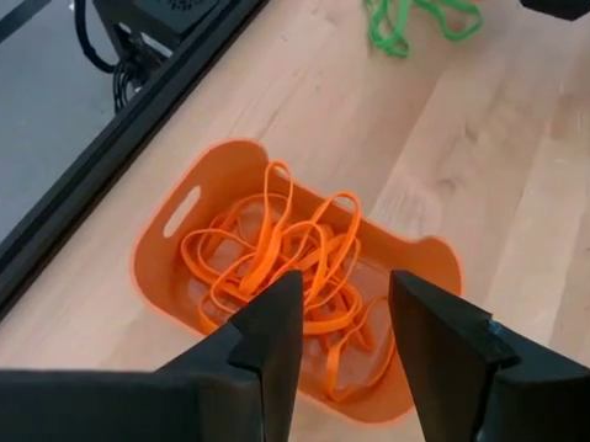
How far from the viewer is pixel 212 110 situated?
0.29 m

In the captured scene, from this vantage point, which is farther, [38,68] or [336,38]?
[38,68]

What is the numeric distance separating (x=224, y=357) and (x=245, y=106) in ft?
0.85

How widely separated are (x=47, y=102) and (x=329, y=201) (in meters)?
1.29

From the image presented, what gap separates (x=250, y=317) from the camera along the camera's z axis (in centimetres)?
7.6

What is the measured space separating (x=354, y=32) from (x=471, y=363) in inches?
12.87

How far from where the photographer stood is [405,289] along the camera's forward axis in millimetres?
92

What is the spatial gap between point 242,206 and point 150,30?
0.59m

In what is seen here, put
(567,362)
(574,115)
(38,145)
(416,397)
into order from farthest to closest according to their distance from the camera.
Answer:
(38,145), (574,115), (416,397), (567,362)

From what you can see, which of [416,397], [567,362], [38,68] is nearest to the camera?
[567,362]

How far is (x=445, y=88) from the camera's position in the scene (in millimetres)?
319

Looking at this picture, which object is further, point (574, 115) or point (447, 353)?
point (574, 115)

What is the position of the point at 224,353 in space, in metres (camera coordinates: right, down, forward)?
(-0.011, 0.021, 0.063)

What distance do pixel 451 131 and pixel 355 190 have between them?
0.10 m

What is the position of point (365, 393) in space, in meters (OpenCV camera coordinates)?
(0.038, 0.094, 0.214)

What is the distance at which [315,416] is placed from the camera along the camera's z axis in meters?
0.22

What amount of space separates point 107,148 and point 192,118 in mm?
63

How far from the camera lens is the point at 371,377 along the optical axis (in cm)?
22.6

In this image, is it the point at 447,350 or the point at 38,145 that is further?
the point at 38,145

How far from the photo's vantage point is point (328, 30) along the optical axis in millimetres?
332

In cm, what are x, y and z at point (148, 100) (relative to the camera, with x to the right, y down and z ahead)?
(-9.8, -8.1, 27.2)

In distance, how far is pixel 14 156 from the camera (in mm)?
1147

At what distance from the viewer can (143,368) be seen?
0.746 ft
